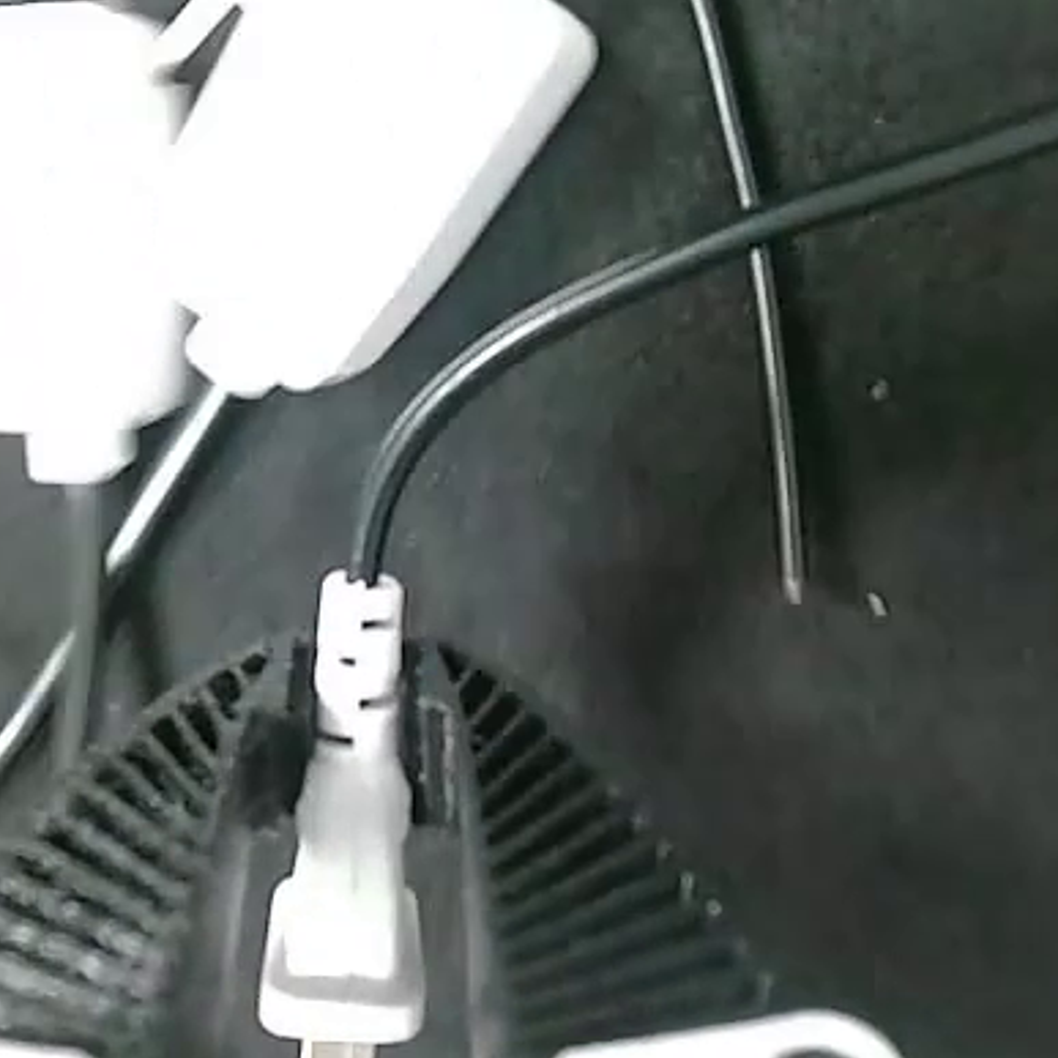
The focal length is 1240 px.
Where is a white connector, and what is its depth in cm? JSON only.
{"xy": [343, 969], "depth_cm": 12.4}
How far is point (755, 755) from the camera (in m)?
0.154
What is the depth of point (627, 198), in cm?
14.3
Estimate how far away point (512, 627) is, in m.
0.162
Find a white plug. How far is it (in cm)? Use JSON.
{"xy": [28, 118], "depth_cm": 14.8}
